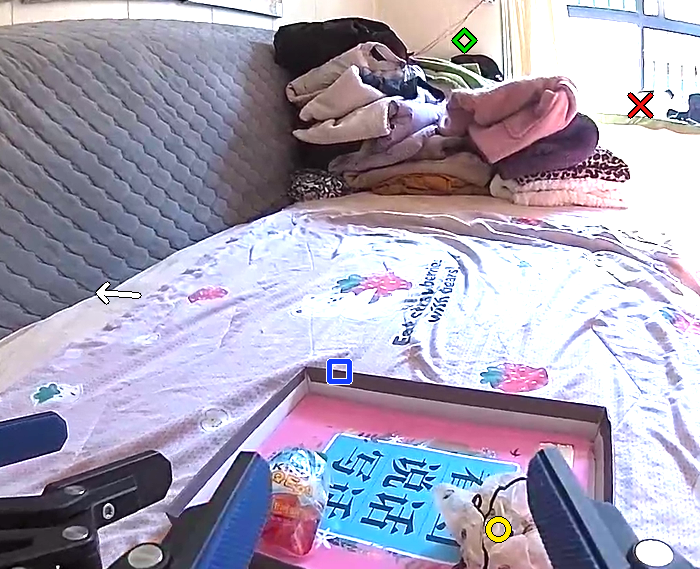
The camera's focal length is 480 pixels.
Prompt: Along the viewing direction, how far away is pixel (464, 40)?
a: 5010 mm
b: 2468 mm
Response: b: 2468 mm

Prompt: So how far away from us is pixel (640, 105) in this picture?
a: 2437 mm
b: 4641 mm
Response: a: 2437 mm

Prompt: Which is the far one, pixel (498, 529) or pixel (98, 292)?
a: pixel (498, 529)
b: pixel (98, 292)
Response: b: pixel (98, 292)

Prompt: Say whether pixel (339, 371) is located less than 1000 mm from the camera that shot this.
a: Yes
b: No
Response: a: Yes

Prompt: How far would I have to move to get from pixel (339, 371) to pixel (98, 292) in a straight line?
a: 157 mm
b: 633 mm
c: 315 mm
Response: b: 633 mm

